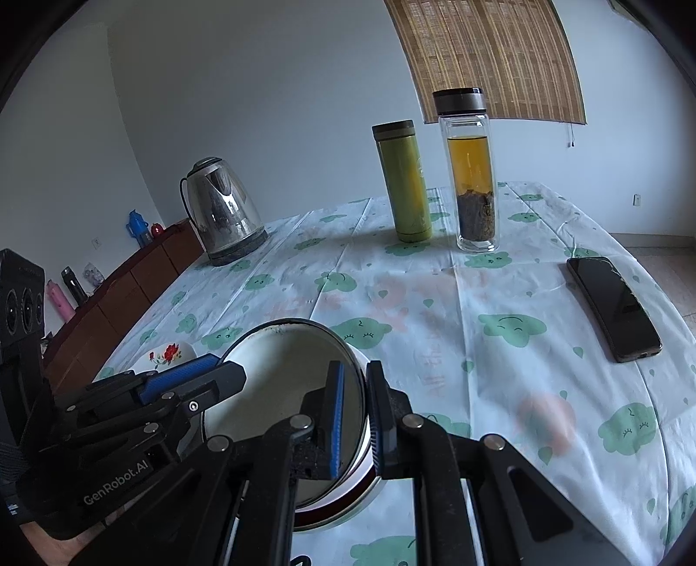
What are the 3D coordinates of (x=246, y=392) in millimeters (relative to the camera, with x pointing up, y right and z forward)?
(-58, -65, 152)

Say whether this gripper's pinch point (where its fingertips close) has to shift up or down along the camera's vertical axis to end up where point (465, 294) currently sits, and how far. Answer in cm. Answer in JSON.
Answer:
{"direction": "up", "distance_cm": 4.2}

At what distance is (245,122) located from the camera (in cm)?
149.9

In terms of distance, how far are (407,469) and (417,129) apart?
5.738ft

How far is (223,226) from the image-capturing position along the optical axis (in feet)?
1.777

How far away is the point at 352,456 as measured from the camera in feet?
0.327

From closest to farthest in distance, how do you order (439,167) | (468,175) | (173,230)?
(468,175)
(439,167)
(173,230)

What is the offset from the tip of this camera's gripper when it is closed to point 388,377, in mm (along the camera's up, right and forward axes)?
(-31, 32, 93)

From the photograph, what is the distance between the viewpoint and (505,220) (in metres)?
0.389

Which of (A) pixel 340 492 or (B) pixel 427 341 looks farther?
(B) pixel 427 341

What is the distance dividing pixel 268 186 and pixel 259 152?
0.935ft

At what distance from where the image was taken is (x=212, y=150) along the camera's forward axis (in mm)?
1669

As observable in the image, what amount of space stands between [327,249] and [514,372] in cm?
36.1

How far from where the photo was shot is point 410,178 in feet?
1.149

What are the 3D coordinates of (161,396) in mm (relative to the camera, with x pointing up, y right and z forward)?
(-44, -86, 93)

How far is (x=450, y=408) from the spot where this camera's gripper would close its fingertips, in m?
0.101

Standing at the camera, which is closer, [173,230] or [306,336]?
[306,336]

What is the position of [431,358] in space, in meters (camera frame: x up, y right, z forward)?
(-0.051, 0.071, 0.225)

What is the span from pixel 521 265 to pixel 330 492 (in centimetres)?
32.2

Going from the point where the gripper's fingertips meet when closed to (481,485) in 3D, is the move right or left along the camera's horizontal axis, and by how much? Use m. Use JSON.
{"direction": "right", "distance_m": 0.035}

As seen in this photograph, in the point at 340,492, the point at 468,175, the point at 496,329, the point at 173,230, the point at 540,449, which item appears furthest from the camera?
the point at 173,230

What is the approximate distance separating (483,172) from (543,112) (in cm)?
165.9

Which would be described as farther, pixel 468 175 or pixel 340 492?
pixel 468 175

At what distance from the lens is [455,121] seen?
0.812 ft

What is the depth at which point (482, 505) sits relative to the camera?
1.91 inches

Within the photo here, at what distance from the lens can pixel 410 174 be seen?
34.6 centimetres

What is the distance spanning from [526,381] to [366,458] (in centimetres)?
15.2
